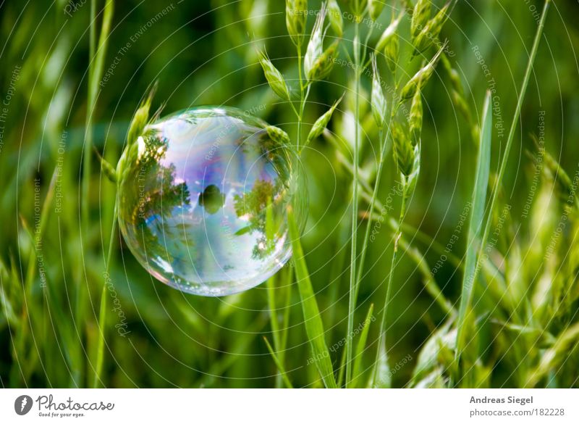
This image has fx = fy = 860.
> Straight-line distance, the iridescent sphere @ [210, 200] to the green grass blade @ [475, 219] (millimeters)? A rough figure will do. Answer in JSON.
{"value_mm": 79}
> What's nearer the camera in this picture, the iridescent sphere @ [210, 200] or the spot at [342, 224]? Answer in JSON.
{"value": "iridescent sphere @ [210, 200]"}
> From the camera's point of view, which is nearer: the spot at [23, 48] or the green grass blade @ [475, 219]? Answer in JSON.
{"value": "green grass blade @ [475, 219]"}
